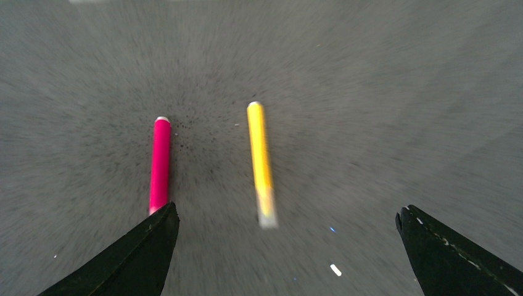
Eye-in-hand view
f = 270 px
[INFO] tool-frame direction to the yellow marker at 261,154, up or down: down
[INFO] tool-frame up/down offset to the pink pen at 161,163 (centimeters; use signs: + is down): 7.2
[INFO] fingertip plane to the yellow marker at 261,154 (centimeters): 16.2
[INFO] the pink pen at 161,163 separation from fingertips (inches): 7.9
